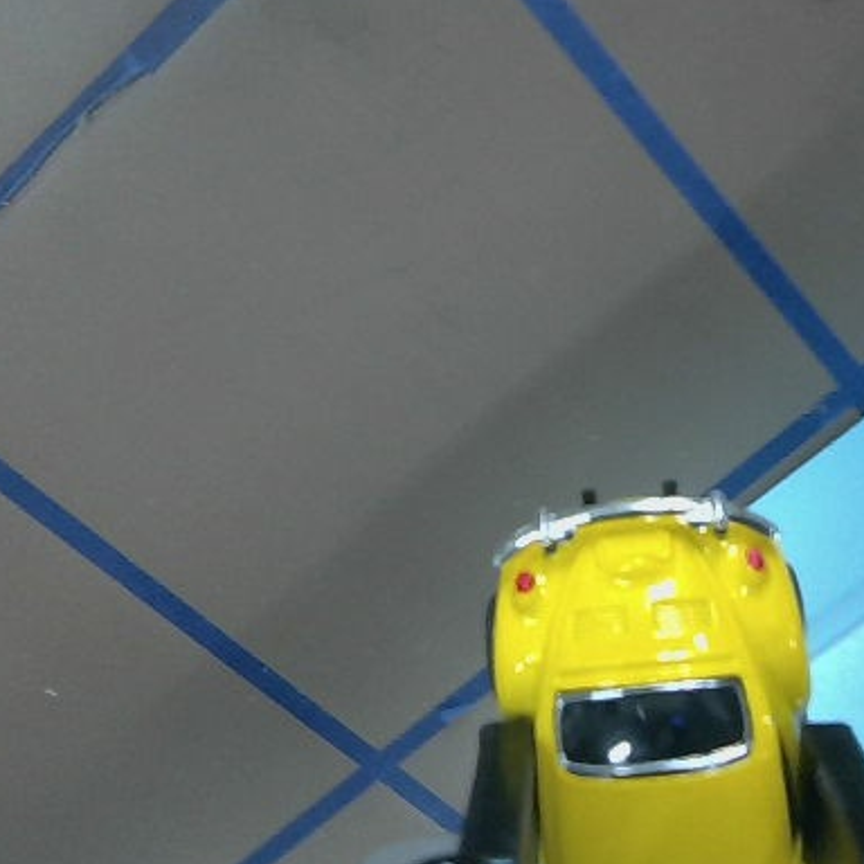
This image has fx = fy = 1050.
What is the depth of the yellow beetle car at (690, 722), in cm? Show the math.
Actual size ≈ 3.7 cm
Endpoints: (533, 732), (801, 716)
Size in pixels = √((801 - 533)² + (732 - 716)²) = 268 px
Depth = focal length · actual size / size in pixels = 1050 · 3.7 / 268 = 14.5 cm
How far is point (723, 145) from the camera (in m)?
0.34
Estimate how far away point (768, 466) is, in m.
0.39
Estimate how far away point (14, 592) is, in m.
0.38
